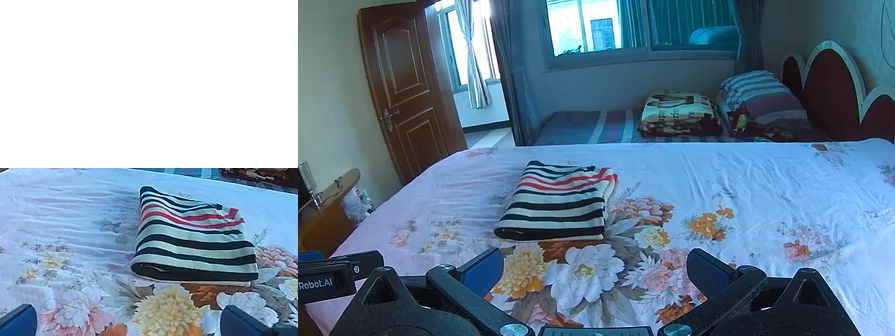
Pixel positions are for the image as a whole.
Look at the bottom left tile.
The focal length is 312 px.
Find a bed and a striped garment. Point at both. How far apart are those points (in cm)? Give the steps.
Bed: at (38, 239), depth ≈ 62.4 cm
Striped garment: at (194, 239), depth ≈ 56.7 cm
Difference in the image plane ≈ 30.8 cm
Depth difference = 62.4 - 56.7 = 5.7 cm
Total distance = √(difference in the image plane² + depth difference²) = √(30.8² + 5.7²) = 31.3 cm
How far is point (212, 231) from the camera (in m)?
0.59
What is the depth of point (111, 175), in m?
0.93
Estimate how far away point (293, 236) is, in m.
0.67
